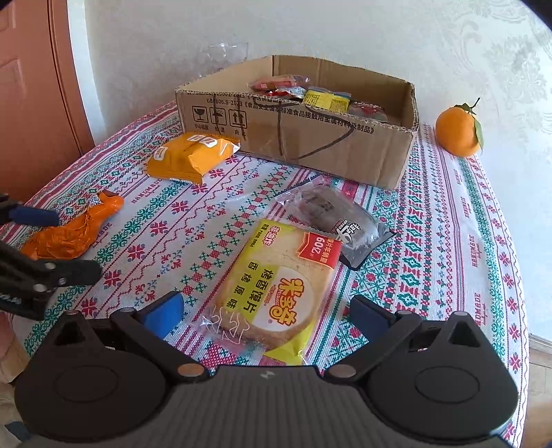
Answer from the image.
**Question:** Q: distance between pixel (446, 111) and pixel (96, 95)?
A. 1.03 m
B. 1.90 m
**Answer:** A. 1.03 m

**Question:** Depth reading at pixel (457, 153)?
A. 0.31 m
B. 0.15 m
C. 0.21 m
**Answer:** A. 0.31 m

**Question:** Please tell me the depth of pixel (368, 194) as seen from the camera.
A. 0.54 m
B. 0.15 m
C. 0.23 m
D. 0.35 m
**Answer:** C. 0.23 m

**Question:** the depth at pixel (296, 176)?
A. 0.11 m
B. 0.03 m
C. 0.05 m
D. 0.24 m
**Answer:** D. 0.24 m

**Question:** How far is pixel (385, 342) from where the picture was taken?
A. 0.22 m
B. 0.07 m
C. 0.04 m
D. 0.12 m
**Answer:** B. 0.07 m

**Question:** I wonder if pixel (96, 95) is further away from the camera than pixel (188, 29).
A. Yes
B. No
**Answer:** A. Yes

**Question:** distance camera pixel (446, 111)
A. 3.05 m
B. 0.30 m
C. 1.41 m
D. 0.65 m
**Answer:** B. 0.30 m

